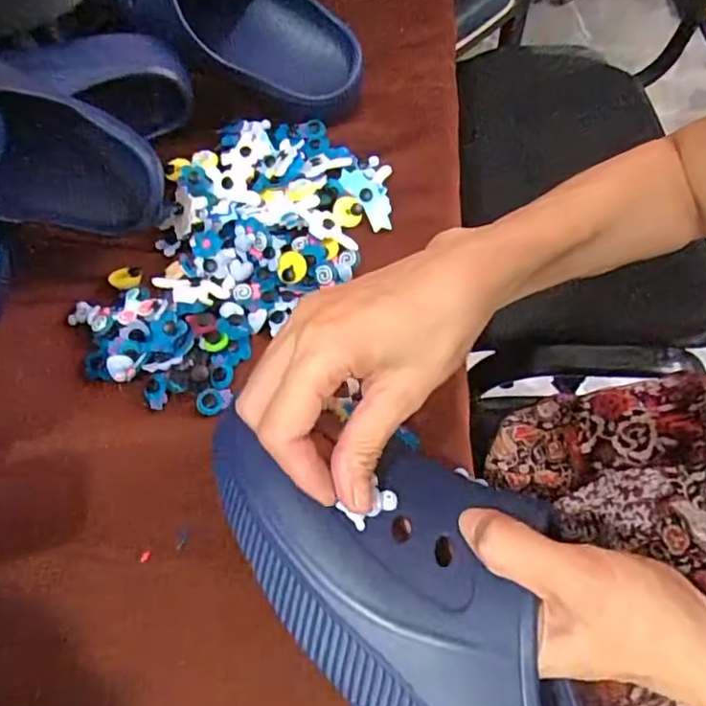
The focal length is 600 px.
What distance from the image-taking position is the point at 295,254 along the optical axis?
0.453m

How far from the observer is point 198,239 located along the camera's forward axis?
470 mm

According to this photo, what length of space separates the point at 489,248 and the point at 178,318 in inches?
9.90

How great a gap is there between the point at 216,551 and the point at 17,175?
0.288 meters

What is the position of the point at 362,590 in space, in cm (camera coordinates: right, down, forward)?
(0.3, 9.5, 25.2)

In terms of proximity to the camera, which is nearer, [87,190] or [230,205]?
[87,190]

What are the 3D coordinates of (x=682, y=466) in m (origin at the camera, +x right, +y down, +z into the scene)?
(0.212, 0.071, 0.406)

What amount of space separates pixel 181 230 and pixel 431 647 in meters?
0.362

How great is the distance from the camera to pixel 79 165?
1.349ft

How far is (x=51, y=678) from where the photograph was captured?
0.345m

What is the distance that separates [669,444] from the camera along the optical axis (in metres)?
0.437

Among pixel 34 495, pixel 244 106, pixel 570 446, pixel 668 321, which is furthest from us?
pixel 668 321

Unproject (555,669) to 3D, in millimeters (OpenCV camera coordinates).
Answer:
(74, 116, 237)

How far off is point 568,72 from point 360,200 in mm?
558

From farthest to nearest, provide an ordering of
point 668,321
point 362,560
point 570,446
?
point 668,321 > point 570,446 > point 362,560

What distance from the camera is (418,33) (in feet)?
1.975

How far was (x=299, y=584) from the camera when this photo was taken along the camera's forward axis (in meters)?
0.257

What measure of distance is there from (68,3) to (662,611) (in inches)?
20.97

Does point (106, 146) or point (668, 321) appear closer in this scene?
point (106, 146)

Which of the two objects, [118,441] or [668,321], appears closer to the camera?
[118,441]

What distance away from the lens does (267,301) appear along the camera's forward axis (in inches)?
17.93

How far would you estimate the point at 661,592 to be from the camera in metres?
0.229
